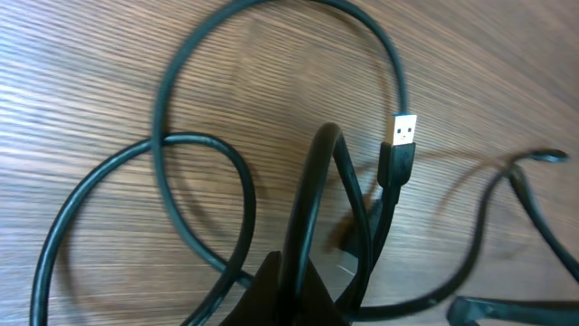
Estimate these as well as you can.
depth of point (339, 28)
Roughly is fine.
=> Maybe 7 in.
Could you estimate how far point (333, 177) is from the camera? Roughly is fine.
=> Somewhere near 7 in.
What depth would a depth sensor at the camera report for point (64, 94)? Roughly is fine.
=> About 5 in from the camera.
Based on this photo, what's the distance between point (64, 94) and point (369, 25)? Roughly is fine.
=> Around 7 in.
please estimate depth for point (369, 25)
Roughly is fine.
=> Its depth is about 7 in.
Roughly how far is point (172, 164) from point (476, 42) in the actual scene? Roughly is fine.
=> That's roughly 10 in.
